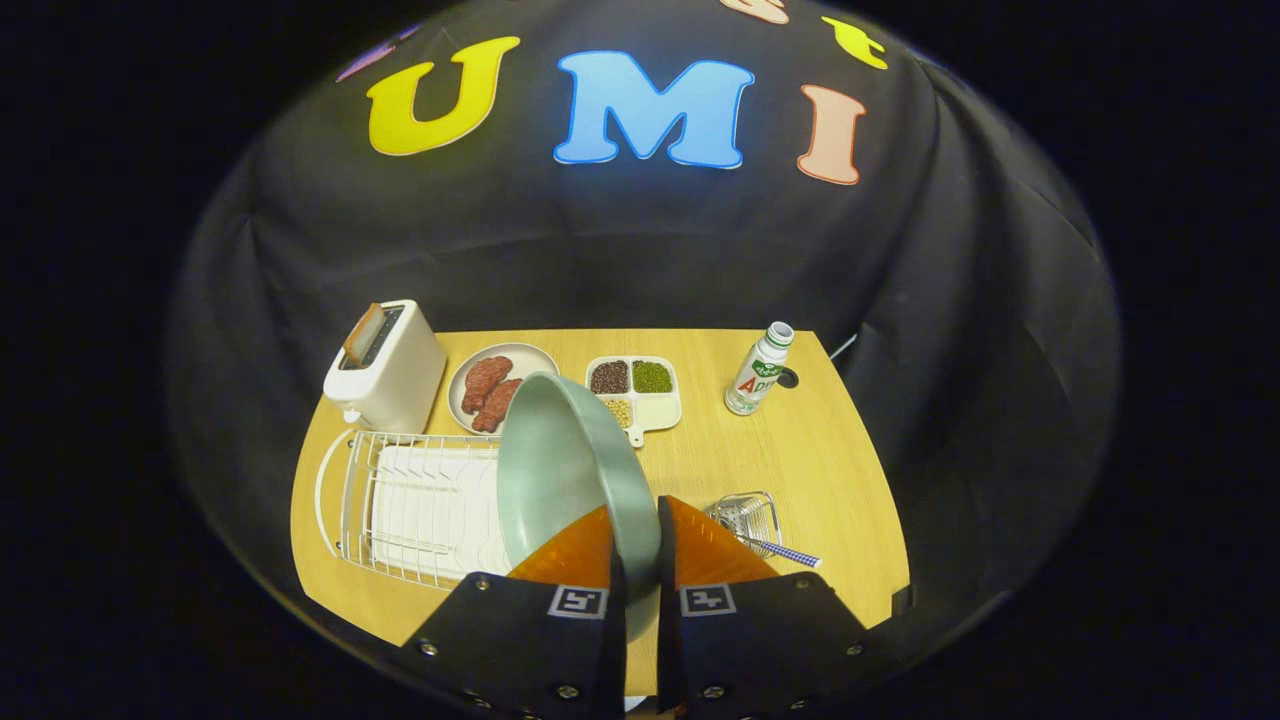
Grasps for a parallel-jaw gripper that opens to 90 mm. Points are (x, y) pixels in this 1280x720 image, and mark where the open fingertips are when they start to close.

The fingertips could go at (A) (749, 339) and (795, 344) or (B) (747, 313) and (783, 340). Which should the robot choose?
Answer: A

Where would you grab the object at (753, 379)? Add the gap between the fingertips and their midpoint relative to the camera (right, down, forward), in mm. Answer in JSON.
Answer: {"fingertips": [[753, 331], [790, 362]], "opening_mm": 79, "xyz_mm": [172, -44, 442]}

